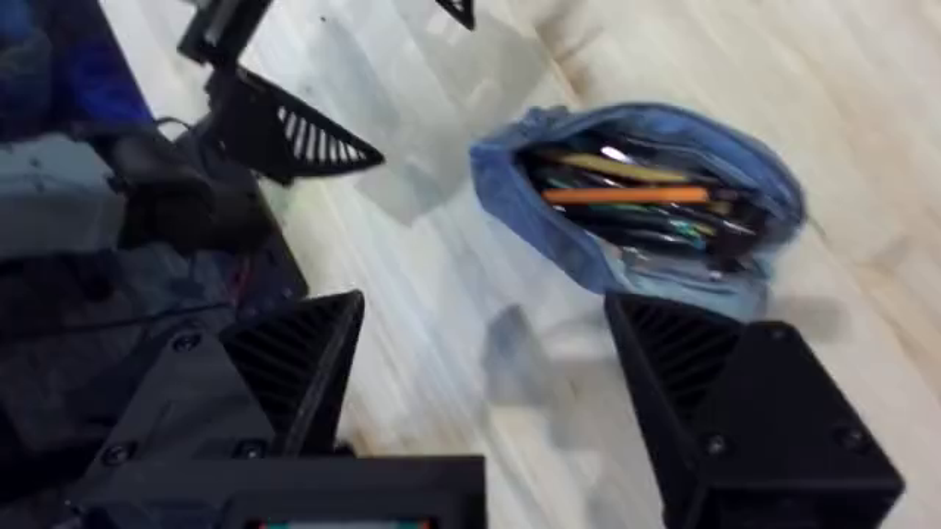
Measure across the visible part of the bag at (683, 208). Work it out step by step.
True size ≈ 22.5 cm
Edge pixels: (471, 169), (798, 230)
Size in pixels = √((798 − 471)² + (230 − 169)²) = 333 px
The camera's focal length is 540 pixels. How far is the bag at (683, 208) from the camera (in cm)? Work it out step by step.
Distance from the camera = focal length × true size / size in pixels = 540 × 22.5 / 333 = 36.5 cm
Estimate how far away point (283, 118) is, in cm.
29.6
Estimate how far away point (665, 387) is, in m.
0.13
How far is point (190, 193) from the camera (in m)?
0.41
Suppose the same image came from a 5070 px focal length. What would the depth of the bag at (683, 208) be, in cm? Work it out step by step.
Distance from the camera = focal length × true size / size in pixels = 5070 × 22.5 / 333 = 342.6 cm
